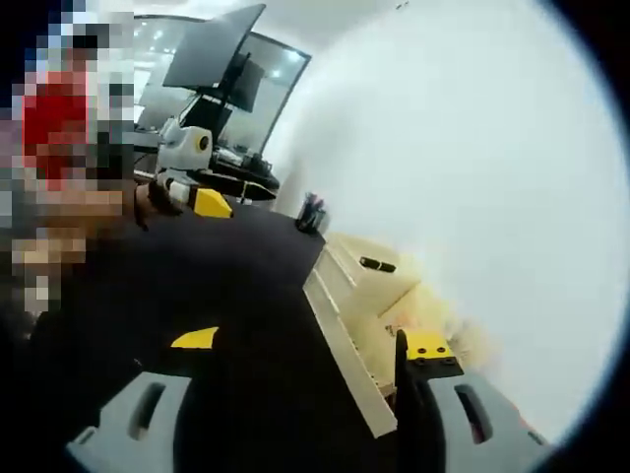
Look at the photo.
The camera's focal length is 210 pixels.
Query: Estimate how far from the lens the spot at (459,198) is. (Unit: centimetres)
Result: About 37.2 cm.
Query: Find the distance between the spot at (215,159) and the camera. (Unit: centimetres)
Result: About 121.0 cm.
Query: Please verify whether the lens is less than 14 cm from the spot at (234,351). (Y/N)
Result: N.
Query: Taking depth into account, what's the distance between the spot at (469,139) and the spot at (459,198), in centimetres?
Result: About 15.7 cm.
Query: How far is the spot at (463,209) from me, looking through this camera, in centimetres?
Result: About 36.0 cm.
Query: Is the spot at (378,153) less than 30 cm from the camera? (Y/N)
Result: N.
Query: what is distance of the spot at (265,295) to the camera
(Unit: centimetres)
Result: About 37.9 cm.
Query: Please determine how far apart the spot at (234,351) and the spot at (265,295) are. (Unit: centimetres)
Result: About 14.8 cm.
